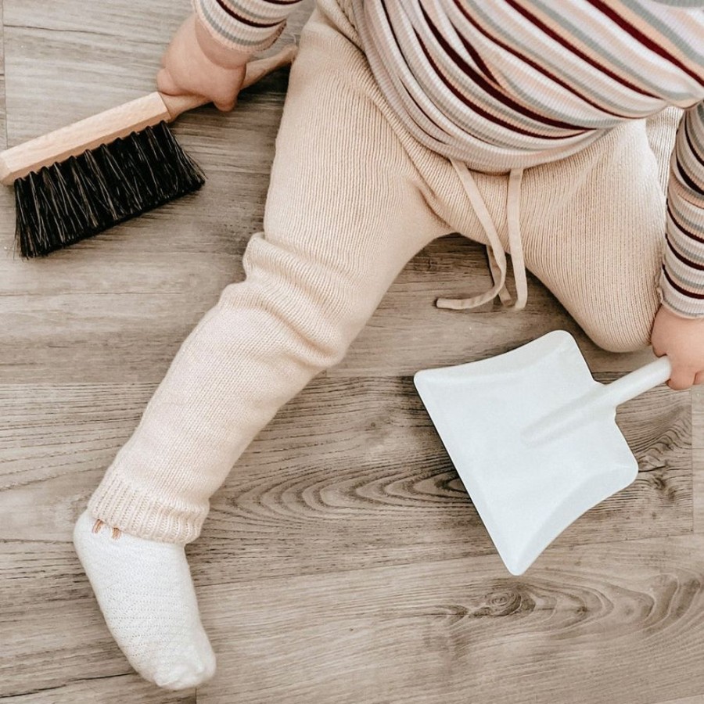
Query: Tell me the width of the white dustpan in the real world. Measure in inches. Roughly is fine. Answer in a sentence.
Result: Measured across, the white dustpan comes to 5 inches.
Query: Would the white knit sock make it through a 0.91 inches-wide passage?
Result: no
